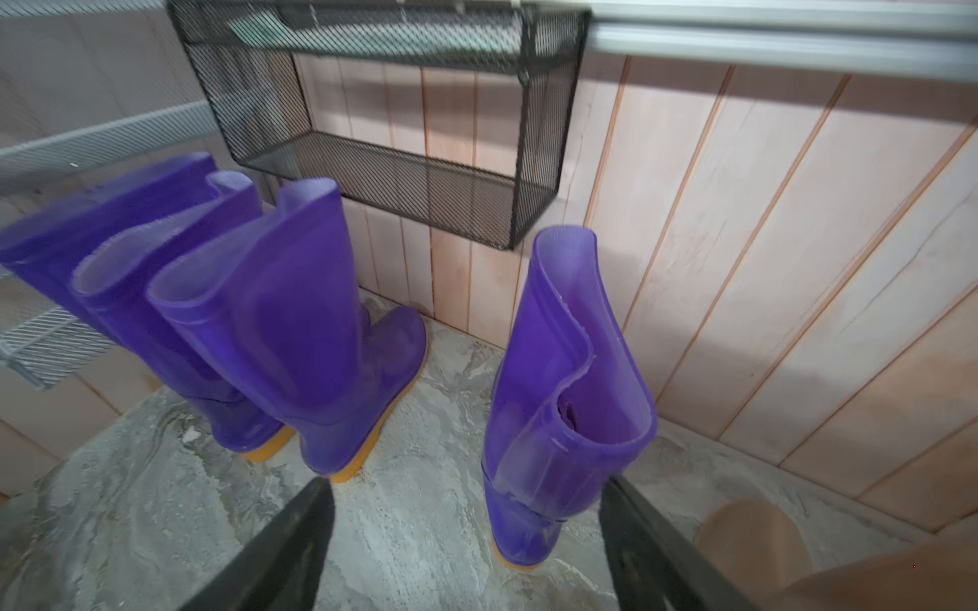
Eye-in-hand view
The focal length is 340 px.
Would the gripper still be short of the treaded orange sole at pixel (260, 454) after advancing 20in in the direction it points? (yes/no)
no
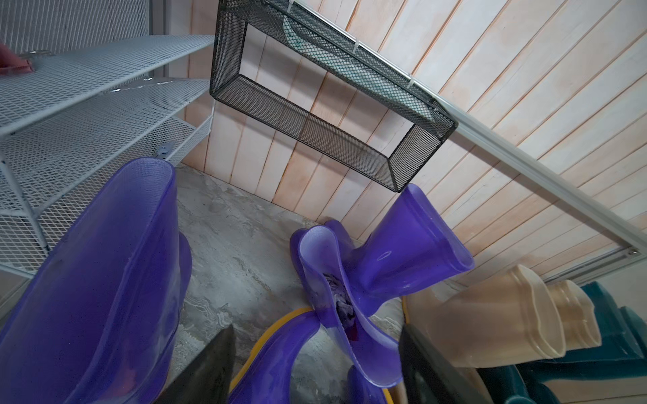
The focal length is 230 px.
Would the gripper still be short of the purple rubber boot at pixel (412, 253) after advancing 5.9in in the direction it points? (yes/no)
yes
